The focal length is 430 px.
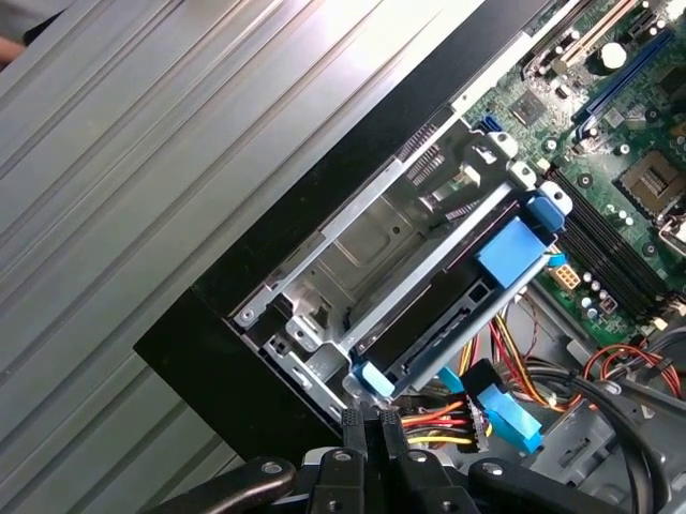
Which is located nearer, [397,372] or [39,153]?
[397,372]

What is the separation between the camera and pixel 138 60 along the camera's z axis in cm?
34.1

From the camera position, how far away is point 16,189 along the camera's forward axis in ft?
1.12

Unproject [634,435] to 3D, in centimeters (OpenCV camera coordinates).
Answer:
(17.3, 10.3, 24.9)

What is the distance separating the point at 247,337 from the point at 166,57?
281 mm

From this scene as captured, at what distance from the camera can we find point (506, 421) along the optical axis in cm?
16.1

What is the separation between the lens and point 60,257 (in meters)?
0.34

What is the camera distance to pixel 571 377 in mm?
286

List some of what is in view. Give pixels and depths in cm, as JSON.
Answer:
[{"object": "case", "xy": [214, 321], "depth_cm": 16.8}, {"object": "motherboard", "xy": [611, 138], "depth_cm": 32.8}, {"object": "disk", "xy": [450, 310], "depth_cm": 19.0}]

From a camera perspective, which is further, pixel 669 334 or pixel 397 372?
pixel 669 334

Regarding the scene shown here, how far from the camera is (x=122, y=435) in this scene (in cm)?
34.3

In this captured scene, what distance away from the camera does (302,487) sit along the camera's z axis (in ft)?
0.34

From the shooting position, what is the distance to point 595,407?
28.5cm

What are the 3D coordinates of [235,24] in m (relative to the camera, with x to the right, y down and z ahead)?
(-0.088, -0.195, 0.342)

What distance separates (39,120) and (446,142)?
32.9 centimetres

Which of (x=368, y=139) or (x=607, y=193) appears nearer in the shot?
(x=368, y=139)

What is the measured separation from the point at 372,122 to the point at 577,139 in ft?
0.77

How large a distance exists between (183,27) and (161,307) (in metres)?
0.23
